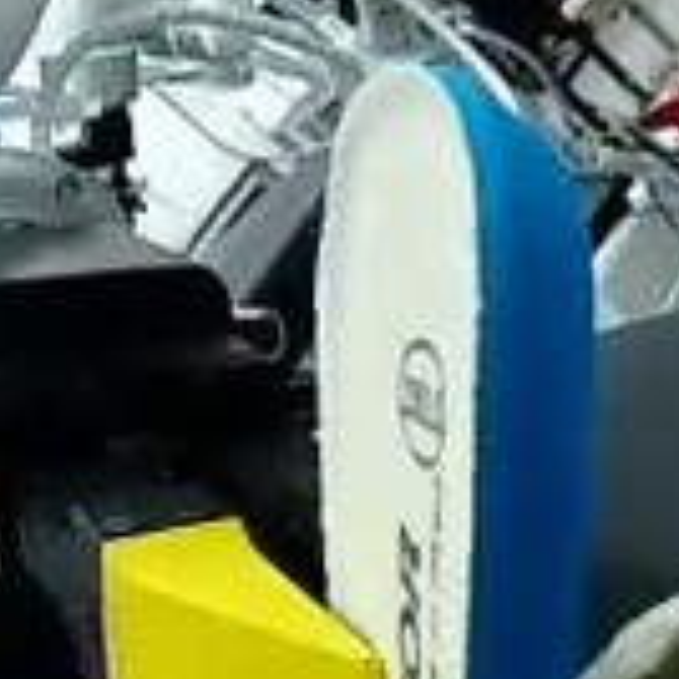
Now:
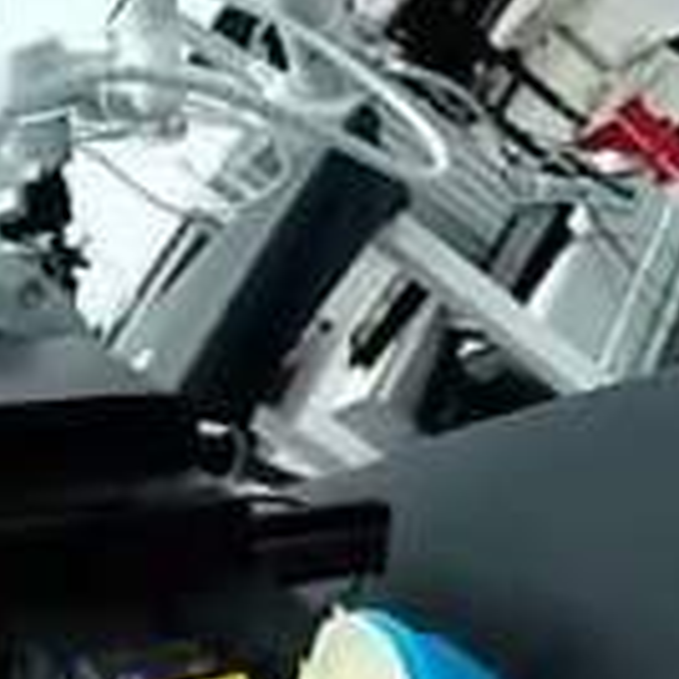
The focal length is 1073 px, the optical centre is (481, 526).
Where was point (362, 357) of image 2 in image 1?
hidden
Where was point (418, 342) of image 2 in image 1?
hidden
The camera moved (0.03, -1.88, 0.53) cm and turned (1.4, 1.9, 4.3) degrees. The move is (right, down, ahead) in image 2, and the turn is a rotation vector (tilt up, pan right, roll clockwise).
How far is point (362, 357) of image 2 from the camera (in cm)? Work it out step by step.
In image 1: hidden, so can't triangulate
Depth by eye ≈ 228.6 cm
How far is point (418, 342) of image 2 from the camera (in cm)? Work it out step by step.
In image 1: hidden, so can't triangulate
Depth by eye ≈ 216.4 cm
